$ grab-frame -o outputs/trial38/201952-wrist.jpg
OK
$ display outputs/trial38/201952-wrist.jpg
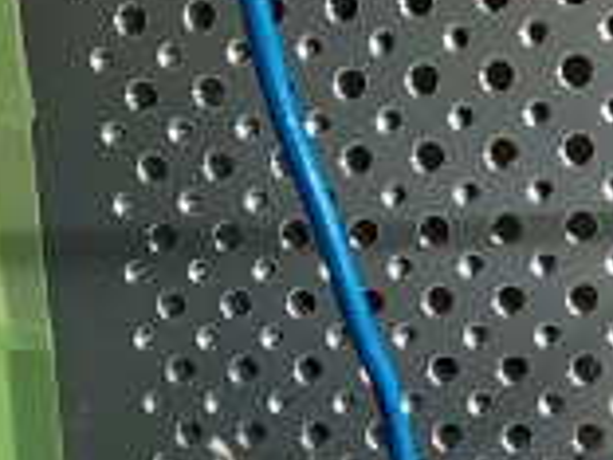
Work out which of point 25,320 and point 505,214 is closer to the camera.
point 505,214
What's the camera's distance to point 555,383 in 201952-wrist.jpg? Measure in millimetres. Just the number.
320
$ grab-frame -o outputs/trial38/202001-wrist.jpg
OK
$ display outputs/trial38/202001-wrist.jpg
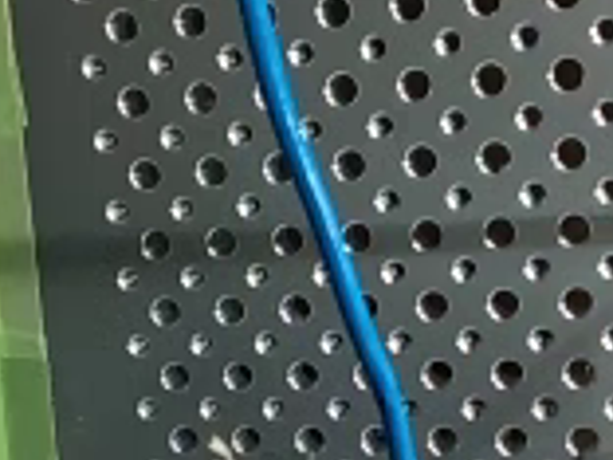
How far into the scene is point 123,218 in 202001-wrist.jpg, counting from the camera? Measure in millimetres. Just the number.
351
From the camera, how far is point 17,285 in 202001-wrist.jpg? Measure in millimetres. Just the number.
365
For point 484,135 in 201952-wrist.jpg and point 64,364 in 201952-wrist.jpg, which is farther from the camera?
point 64,364 in 201952-wrist.jpg
